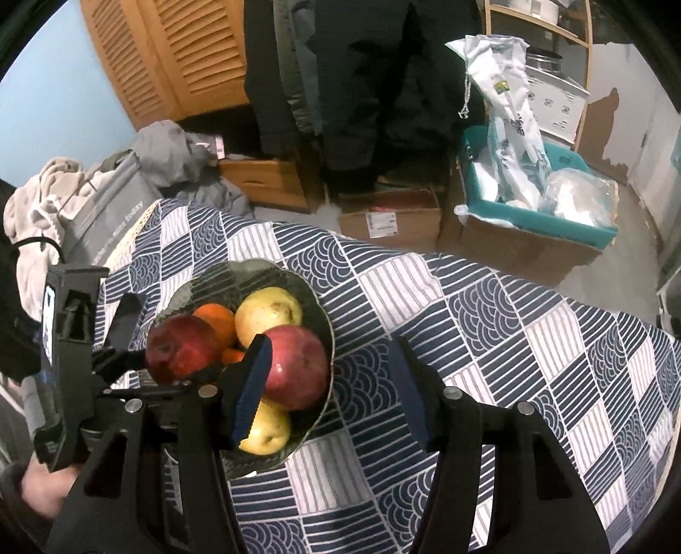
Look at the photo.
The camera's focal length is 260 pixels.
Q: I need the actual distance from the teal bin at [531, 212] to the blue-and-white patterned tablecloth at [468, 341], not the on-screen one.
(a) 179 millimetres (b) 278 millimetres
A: (b)
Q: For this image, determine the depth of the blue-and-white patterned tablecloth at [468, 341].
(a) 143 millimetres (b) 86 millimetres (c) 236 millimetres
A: (c)
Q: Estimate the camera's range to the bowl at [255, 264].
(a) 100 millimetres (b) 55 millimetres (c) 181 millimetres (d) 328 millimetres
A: (d)
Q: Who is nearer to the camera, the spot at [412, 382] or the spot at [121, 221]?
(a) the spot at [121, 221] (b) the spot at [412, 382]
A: (b)
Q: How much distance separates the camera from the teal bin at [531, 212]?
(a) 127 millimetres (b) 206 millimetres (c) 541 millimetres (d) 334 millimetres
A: (d)
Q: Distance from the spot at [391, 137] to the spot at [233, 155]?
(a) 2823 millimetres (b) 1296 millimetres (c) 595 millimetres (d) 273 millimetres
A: (c)
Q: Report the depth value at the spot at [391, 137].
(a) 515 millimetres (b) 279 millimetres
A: (a)
